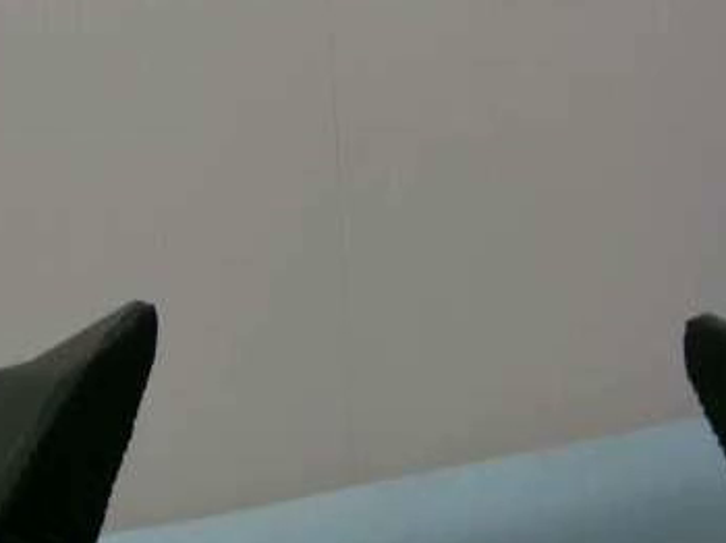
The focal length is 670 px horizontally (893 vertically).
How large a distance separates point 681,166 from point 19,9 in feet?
2.157

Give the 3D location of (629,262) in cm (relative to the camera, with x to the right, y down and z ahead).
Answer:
(28.2, -0.7, 71.3)

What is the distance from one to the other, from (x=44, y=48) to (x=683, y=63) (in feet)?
2.103

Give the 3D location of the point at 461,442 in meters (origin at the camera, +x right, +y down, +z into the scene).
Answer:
(0.095, 0.124, 0.642)

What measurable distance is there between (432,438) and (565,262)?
19.6 centimetres

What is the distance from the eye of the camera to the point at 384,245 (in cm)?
62.3

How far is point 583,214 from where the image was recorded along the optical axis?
0.698 m

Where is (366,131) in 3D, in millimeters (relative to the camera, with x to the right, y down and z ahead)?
(3, -94, 622)

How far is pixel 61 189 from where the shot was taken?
1.872ft

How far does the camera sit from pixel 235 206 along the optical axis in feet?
1.903

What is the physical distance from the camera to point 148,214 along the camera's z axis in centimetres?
57.5

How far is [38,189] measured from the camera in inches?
22.47

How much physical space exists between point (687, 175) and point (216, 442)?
0.542 meters

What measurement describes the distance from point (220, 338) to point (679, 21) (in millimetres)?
557

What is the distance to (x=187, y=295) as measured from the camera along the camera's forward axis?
0.578 meters

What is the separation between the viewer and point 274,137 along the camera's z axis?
1.950 ft

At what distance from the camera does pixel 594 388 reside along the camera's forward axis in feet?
2.279

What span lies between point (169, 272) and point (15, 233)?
13.0 cm
